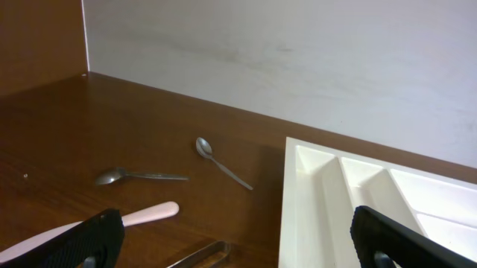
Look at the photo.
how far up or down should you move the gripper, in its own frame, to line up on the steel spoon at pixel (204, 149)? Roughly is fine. 15 cm down.
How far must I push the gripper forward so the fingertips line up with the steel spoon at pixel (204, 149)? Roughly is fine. Roughly 31 cm.
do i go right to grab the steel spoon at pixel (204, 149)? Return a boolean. false
